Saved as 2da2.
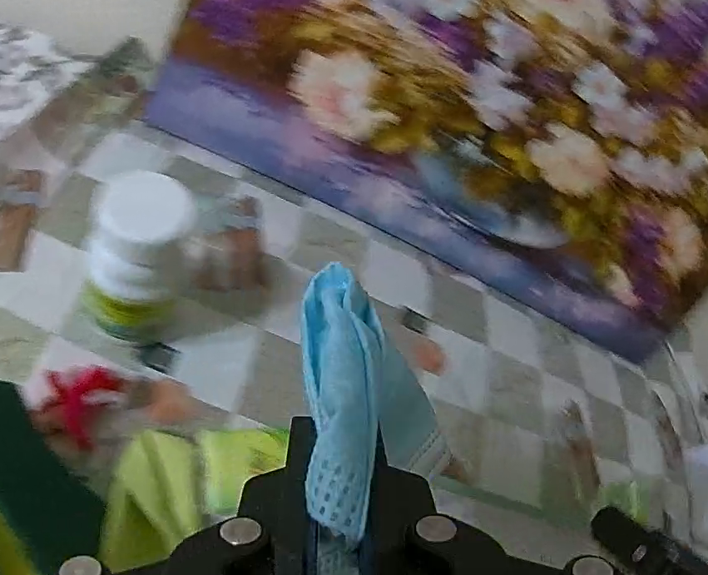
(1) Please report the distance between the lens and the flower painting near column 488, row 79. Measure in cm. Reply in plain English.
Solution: The depth is 37.1cm.
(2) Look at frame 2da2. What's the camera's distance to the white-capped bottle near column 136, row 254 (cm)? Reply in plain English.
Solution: I'd estimate 22.7cm.
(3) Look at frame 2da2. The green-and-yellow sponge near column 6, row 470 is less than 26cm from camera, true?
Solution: yep
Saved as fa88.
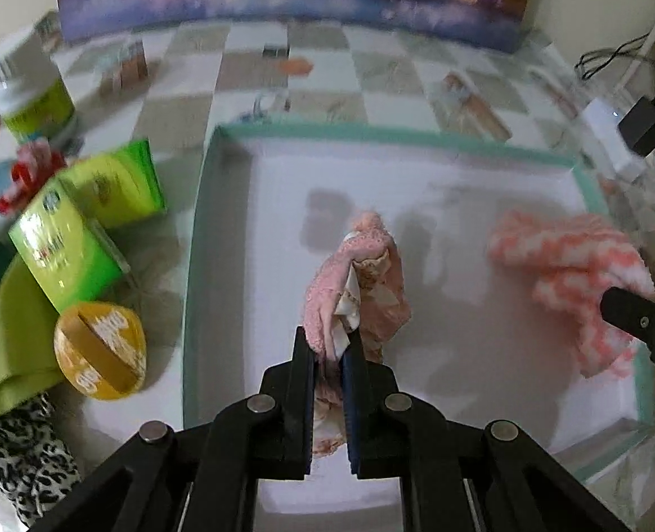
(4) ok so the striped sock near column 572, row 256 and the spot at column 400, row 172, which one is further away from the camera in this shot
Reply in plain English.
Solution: The spot at column 400, row 172 is farther.
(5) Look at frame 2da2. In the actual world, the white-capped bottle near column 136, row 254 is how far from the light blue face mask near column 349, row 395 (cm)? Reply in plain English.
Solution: Just about 17.4cm.
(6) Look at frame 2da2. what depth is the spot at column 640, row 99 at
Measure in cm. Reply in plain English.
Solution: 36.3cm or so.
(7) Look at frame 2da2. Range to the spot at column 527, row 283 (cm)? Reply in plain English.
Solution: 47.5cm or so.
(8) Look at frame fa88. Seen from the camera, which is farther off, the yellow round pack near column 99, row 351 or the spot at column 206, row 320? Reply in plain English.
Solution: The spot at column 206, row 320 is the farther one.
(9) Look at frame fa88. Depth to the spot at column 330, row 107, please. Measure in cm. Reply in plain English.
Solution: 24.7cm or so.
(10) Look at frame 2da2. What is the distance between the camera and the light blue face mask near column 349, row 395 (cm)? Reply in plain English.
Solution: Roughly 9.0cm.
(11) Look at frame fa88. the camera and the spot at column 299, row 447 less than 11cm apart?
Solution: yep
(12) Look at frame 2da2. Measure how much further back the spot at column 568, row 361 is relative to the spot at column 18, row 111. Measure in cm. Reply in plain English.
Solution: 11.2cm farther.
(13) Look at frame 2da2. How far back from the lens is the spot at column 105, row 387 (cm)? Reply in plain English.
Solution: I'd estimate 24.6cm.
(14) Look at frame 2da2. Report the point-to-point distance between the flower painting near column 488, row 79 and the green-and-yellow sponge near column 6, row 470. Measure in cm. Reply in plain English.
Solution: That's roughly 40.4cm.
